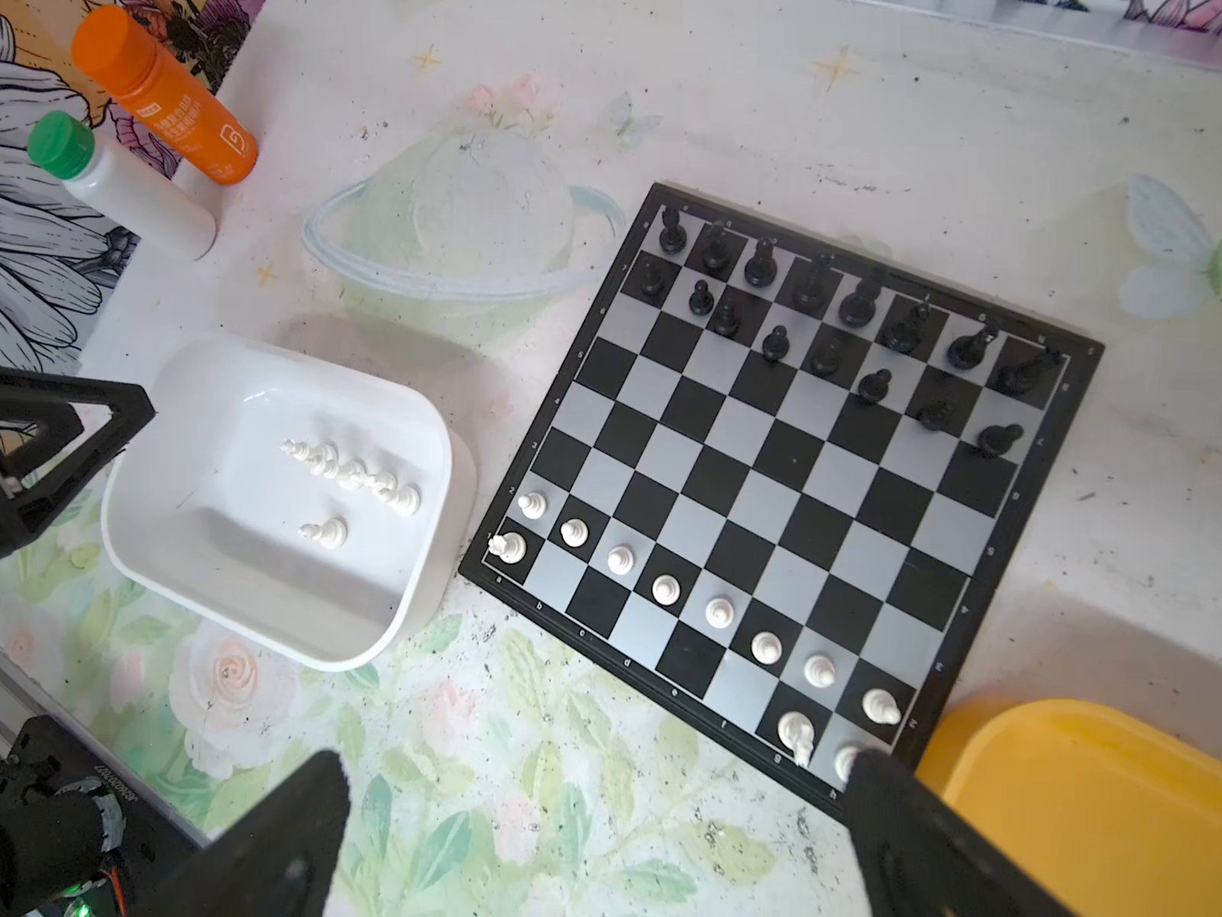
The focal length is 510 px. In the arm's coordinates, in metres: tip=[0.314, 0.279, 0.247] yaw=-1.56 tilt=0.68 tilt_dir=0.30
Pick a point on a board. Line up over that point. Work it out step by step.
Board: pixel (792, 460)
Spot straight below the gripper: (675, 641)
Error right in the picture: about 0.072 m
Error up in the picture: about 0.099 m
Picture right, in the arm's axes = (cos(yaw), sin(yaw)) = (cos(-1.56), sin(-1.56)) = (0.011, -1.000)
Picture up, in the arm's axes = (-sin(yaw), cos(yaw)) = (1.000, 0.011)
Move = error right * picture right + error up * picture up = 0.072 * (0.011, -1.000) + 0.099 * (1.000, 0.011) = (0.100, -0.071) m
Target = tip + move = (0.314, 0.279) + (0.100, -0.071) = (0.414, 0.208) m
Length of the move = sqrt(0.100^2 + (-0.071)^2) = 0.123 m
Lined up already (within 0.02 m)? 0.123 >= 0.02, so no
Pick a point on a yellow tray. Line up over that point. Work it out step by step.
Yellow tray: pixel (1147, 811)
Spot straight below the gripper: (675, 641)
Error right in the picture: about 0.233 m
Error up in the picture: about -0.075 m
Picture right, in the arm's axes = (cos(yaw), sin(yaw)) = (cos(-1.56), sin(-1.56)) = (0.011, -1.000)
Picture up, in the arm's axes = (-sin(yaw), cos(yaw)) = (1.000, 0.011)
Move = error right * picture right + error up * picture up = 0.233 * (0.011, -1.000) + (-0.075) * (1.000, 0.011) = (-0.072, -0.234) m
Target = tip + move = (0.314, 0.279) + (-0.072, -0.234) = (0.242, 0.045) m
Length of the move = sqrt((-0.072)^2 + (-0.234)^2) = 0.245 m
Lined up already (within 0.02 m)? 0.245 >= 0.02, so no
